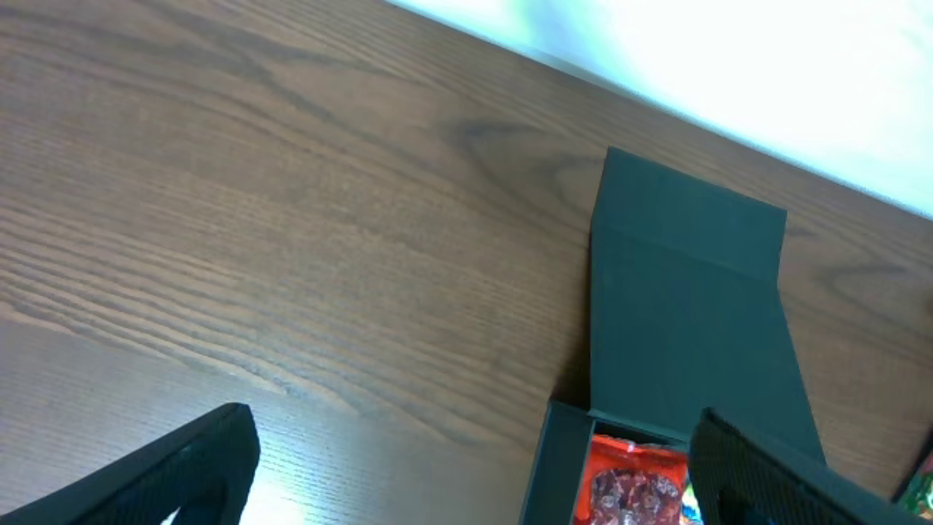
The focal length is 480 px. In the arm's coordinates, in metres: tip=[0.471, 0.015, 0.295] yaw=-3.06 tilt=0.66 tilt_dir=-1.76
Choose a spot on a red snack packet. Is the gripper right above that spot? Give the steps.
Red snack packet: at (633, 481)
Spot straight below the gripper: (392, 366)
Error right in the picture ≈ 0.187 m
Error up in the picture ≈ -0.086 m
Picture right, in the arm's axes = (cos(yaw), sin(yaw)) = (cos(-3.06), sin(-3.06)) = (-0.997, -0.082)
Picture up, in the arm's axes = (-sin(yaw), cos(yaw)) = (0.082, -0.997)
Move = error right × picture right + error up × picture up = 0.187 × (-0.997, -0.082) + (-0.086) × (0.082, -0.997) = (-0.193, 0.070) m
Target = tip + move = (0.471, 0.015) + (-0.193, 0.070) = (0.278, 0.085) m
Distance to move = √((-0.193)² + 0.070²) = 0.205 m
Lined up (within 0.02 m)? 0.205 ≥ 0.02, so no
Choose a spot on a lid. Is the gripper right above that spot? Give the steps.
Lid: at (691, 349)
Spot straight below the gripper: (392, 366)
Error right in the picture ≈ 0.238 m
Error up in the picture ≈ 0.017 m
Picture right, in the arm's axes = (cos(yaw), sin(yaw)) = (cos(-3.06), sin(-3.06)) = (-0.997, -0.082)
Picture up, in the arm's axes = (-sin(yaw), cos(yaw)) = (0.082, -0.997)
Move = error right × picture right + error up × picture up = 0.238 × (-0.997, -0.082) + 0.017 × (0.082, -0.997) = (-0.236, -0.036) m
Target = tip + move = (0.471, 0.015) + (-0.236, -0.036) = (0.235, -0.021) m
Distance to move = √((-0.236)² + (-0.036)²) = 0.239 m
Lined up (within 0.02 m)? 0.239 ≥ 0.02, so no
